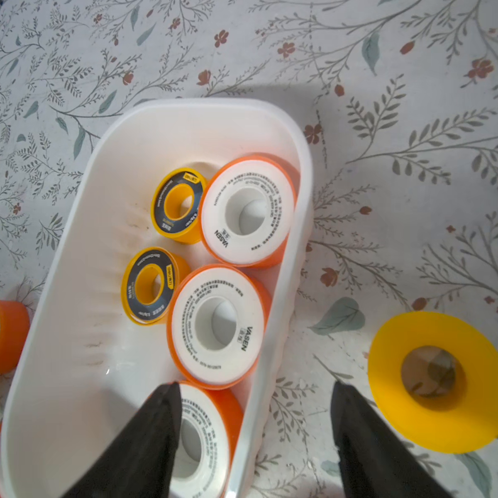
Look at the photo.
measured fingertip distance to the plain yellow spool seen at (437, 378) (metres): 0.116
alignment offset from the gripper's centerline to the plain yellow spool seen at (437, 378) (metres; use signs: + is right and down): [0.099, 0.041]
